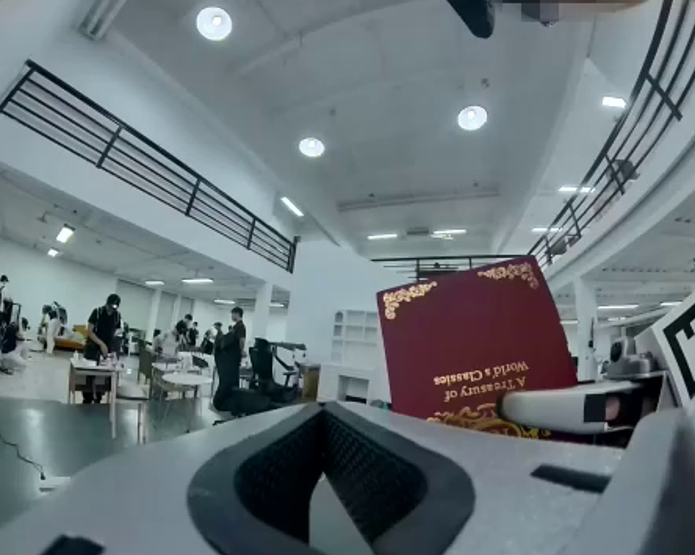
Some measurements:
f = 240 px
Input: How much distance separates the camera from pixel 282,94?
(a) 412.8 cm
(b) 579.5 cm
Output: a
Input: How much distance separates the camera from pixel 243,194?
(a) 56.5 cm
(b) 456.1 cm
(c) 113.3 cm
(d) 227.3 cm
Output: b
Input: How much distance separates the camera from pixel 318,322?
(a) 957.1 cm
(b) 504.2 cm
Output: b
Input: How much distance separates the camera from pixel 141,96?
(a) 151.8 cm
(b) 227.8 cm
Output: b
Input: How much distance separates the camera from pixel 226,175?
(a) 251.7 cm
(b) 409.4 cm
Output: b
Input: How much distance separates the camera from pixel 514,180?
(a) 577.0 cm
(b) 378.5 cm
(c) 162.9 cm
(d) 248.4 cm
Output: a
